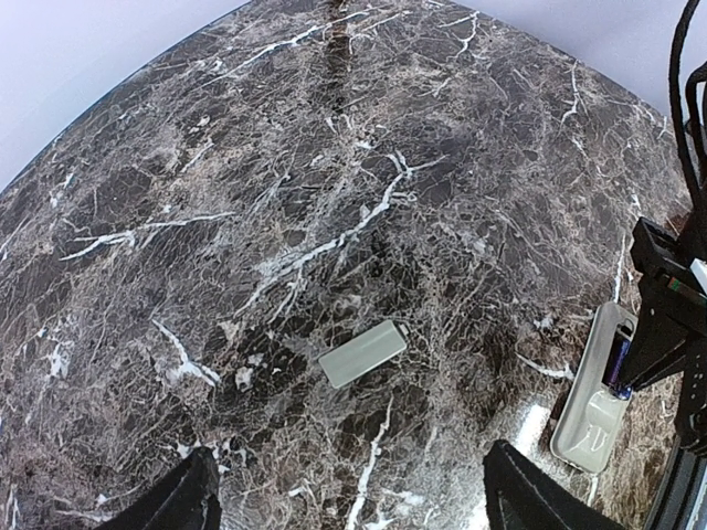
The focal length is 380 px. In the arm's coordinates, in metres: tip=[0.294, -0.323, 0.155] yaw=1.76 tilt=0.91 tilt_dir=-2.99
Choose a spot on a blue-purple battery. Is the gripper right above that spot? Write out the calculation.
Blue-purple battery: pixel (620, 348)
Going straight down, the gripper lands at: (342, 459)
Gap right in the picture ≈ 0.206 m
Gap up in the picture ≈ 0.054 m
Picture right, in the arm's axes = (cos(yaw), sin(yaw)) = (cos(1.76), sin(1.76)) = (-0.188, 0.982)
Picture up, in the arm's axes = (-sin(yaw), cos(yaw)) = (-0.982, -0.188)
Move = gap right * picture right + gap up * picture up = 0.206 * (-0.188, 0.982) + 0.054 * (-0.982, -0.188) = (-0.092, 0.192) m
Target = tip + move = (0.294, -0.323) + (-0.092, 0.192) = (0.202, -0.131) m
Distance to move = sqrt((-0.092)^2 + 0.192^2) = 0.213 m
Lined up (within 0.02 m)? 0.213 >= 0.02, so no
